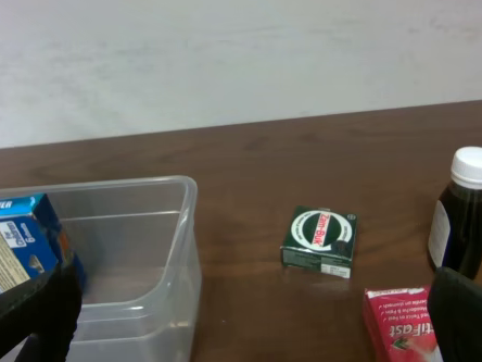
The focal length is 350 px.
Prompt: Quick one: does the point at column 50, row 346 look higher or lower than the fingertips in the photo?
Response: Lower.

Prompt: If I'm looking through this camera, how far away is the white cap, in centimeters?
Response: 24.7

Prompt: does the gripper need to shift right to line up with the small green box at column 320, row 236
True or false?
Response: True.

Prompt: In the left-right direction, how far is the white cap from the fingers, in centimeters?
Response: 15.6 to the right

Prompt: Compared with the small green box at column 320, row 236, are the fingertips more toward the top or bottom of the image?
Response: Bottom.

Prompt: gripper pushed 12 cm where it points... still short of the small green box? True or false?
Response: True.

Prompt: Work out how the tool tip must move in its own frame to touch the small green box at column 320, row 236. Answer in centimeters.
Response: 5.9 to the right, 12.1 down, 19.4 forward

